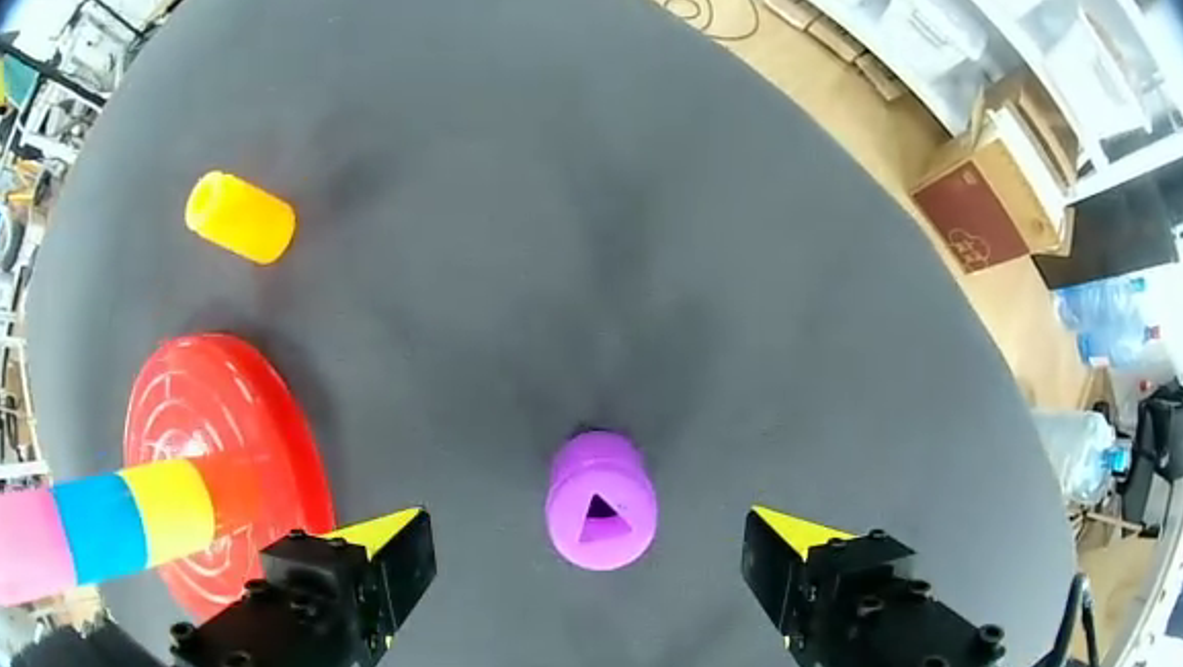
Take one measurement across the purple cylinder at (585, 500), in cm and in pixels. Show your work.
Real span ~ 3.1 cm
Edge pixels: (546, 500), (657, 500)
Apparent span = 657 - 546 = 111 px
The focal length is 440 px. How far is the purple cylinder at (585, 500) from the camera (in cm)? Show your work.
Depth = focal length * real span / apparent span = 440 * 3.1 / 111 = 12.3 cm
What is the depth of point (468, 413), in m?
0.164
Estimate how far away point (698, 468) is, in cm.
16.5
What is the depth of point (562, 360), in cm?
16.5
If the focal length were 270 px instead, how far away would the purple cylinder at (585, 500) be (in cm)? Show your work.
Depth = focal length * real span / apparent span = 270 * 3.1 / 111 = 7.5 cm
